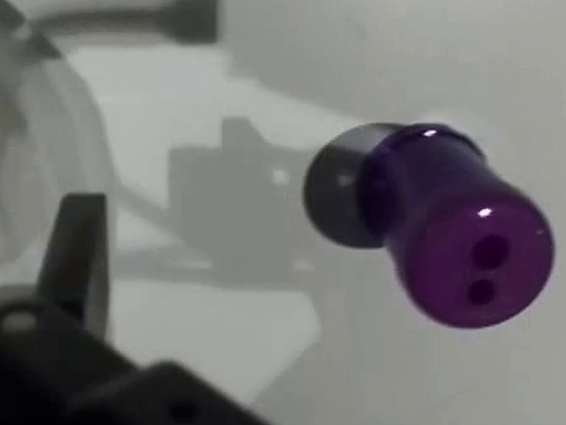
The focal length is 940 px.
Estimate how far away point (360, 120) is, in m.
0.319
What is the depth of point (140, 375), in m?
0.097
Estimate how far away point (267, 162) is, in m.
0.322
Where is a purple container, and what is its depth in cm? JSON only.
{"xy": [463, 230], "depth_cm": 25.9}
